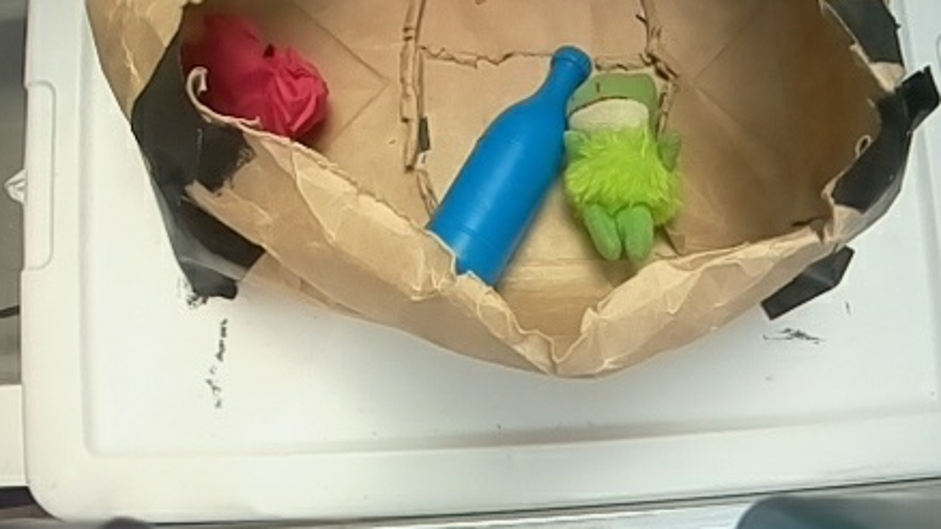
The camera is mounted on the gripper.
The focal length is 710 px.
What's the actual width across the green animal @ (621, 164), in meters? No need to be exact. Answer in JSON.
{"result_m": 0.04}

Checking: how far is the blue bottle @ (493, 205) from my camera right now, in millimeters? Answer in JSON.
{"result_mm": 272}

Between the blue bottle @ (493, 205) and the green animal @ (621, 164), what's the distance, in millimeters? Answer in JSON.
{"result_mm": 51}

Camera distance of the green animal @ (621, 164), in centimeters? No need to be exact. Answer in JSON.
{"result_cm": 27}

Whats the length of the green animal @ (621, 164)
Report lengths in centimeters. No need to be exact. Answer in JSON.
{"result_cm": 7}

